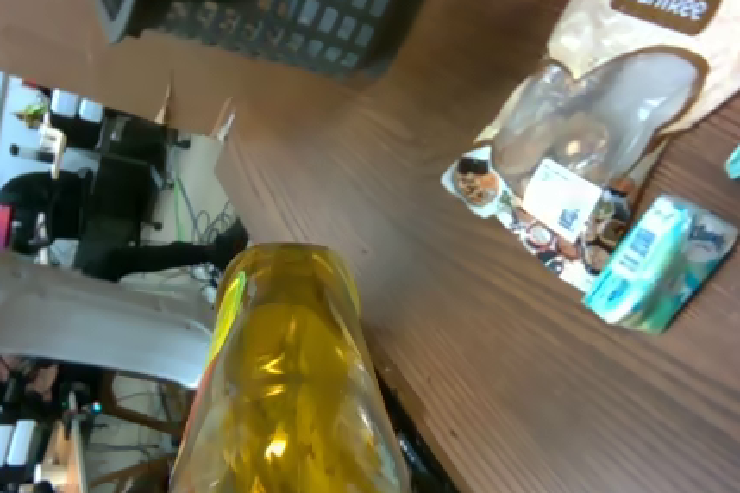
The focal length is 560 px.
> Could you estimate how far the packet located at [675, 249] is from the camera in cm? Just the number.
29.5
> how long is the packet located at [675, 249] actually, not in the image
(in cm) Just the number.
7.5
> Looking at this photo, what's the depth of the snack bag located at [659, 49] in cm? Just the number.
34.9
